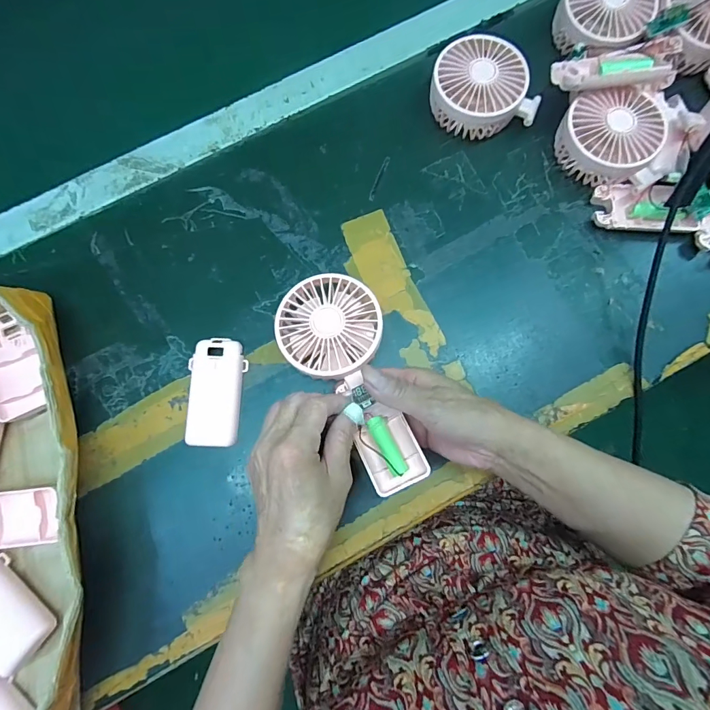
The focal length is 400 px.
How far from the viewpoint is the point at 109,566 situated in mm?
338

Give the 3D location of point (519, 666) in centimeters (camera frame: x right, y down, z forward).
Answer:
(8.8, 16.7, 21.3)

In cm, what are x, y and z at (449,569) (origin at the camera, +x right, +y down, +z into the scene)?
(7.5, 16.9, 31.4)

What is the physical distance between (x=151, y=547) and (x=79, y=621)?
0.06 m

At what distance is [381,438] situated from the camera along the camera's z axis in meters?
0.31

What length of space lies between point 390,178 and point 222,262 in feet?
0.60

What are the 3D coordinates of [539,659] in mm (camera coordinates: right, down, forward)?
(99, 163, 214)

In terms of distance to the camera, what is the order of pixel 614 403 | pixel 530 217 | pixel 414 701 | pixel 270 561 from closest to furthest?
pixel 414 701
pixel 270 561
pixel 614 403
pixel 530 217

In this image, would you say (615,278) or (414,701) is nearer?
(414,701)

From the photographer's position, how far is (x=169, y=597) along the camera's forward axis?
0.33m

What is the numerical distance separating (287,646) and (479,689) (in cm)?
11.8

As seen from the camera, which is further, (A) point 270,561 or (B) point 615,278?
(B) point 615,278

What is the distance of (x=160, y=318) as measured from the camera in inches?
14.63

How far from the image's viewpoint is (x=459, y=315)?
0.37m

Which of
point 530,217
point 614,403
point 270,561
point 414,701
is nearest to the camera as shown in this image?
point 414,701

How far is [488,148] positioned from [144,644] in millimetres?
544

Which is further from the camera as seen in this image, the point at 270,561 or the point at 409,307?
the point at 409,307

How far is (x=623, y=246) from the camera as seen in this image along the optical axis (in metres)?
0.38

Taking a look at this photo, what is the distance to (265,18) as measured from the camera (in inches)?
28.38

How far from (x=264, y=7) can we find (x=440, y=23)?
0.46 meters

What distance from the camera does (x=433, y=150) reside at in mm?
403

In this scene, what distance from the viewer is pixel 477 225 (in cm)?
38.7

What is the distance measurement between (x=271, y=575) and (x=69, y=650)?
0.516 ft
